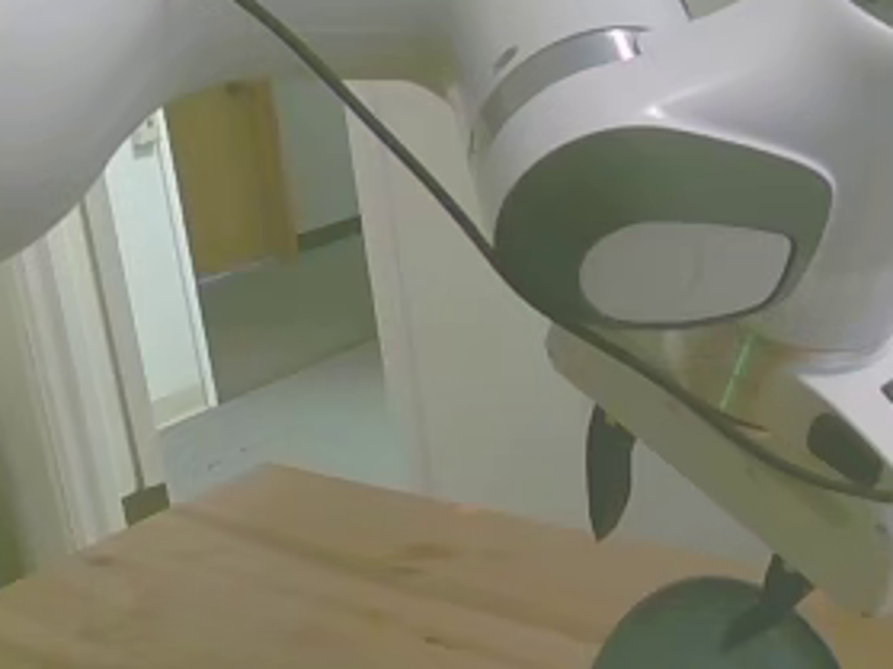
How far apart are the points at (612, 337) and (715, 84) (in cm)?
19.8
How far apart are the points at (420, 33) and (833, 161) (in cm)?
16.3
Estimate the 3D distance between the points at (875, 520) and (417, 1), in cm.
26.6
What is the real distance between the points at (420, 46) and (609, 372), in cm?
18.4
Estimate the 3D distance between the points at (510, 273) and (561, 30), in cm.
8.4
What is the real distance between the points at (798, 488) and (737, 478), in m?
0.03
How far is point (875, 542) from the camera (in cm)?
49.7
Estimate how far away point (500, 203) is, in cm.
40.7
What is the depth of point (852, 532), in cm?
50.8
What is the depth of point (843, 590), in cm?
52.5
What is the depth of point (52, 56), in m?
0.35
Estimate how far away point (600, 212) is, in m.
0.39
